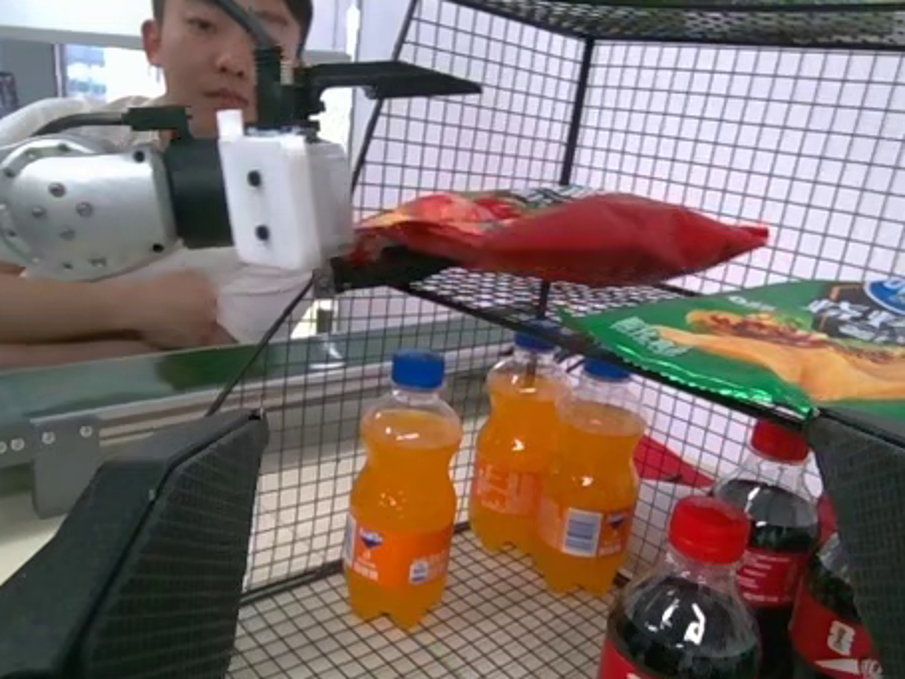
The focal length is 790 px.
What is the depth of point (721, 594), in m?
0.30
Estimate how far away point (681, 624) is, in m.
0.30
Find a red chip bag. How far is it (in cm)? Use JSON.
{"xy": [583, 235], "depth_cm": 35.9}
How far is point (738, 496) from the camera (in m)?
0.39
